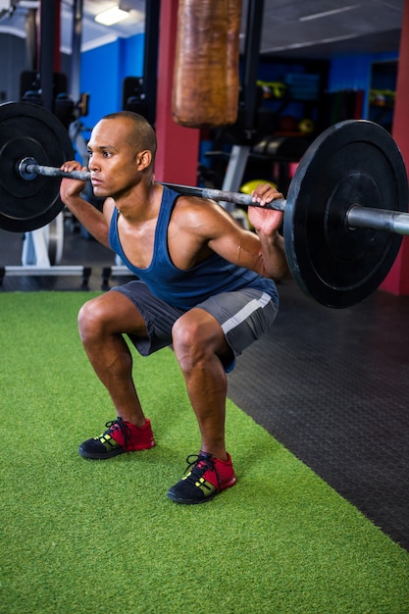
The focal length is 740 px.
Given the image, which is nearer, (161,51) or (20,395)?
(20,395)

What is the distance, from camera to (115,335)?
7.50 ft

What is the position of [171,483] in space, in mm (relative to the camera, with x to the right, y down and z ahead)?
(-98, 519, 2170)

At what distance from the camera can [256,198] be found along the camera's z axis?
173cm

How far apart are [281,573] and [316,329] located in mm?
2546

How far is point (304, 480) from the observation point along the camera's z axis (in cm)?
225

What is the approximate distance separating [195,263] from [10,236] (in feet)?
16.9

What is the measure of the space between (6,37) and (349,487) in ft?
54.6

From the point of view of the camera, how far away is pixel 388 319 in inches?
177

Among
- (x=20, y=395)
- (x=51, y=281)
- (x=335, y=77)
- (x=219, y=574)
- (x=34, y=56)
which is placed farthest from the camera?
(x=335, y=77)

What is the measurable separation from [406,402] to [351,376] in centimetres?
36

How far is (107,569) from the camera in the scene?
5.60ft

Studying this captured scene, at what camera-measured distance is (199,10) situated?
262 centimetres

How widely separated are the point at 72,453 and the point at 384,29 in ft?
28.2

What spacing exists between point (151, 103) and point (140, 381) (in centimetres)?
285

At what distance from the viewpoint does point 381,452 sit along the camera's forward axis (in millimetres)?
2518

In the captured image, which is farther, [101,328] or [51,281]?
[51,281]

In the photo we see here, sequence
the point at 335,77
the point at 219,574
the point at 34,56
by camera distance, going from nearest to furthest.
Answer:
the point at 219,574, the point at 34,56, the point at 335,77

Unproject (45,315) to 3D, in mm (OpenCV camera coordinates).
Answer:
(-895, 47, 4148)

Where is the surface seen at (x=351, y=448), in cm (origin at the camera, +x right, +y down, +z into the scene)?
(51, 49, 254)

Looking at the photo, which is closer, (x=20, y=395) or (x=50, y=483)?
(x=50, y=483)

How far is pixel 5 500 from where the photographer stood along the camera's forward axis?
201 centimetres

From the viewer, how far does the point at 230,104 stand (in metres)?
2.80
